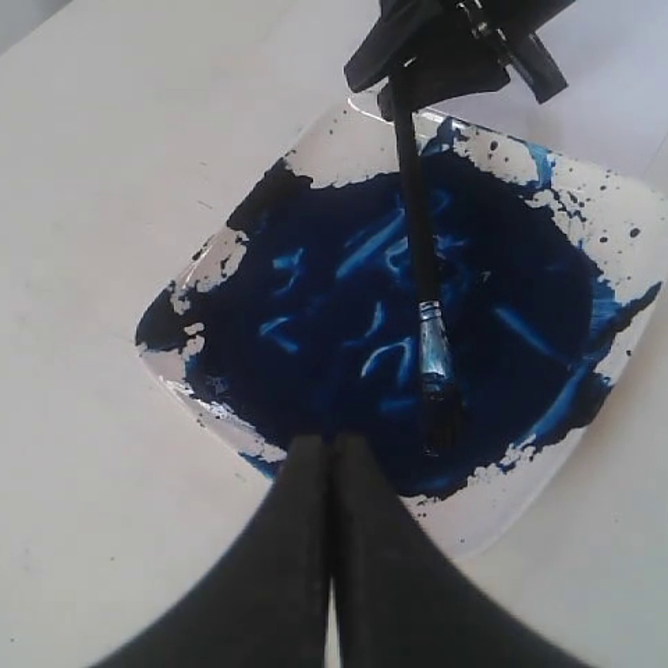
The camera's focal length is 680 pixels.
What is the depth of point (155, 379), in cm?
39.7
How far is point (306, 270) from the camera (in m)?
0.406
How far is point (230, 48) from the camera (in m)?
0.540
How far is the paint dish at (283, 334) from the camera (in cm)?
38.2
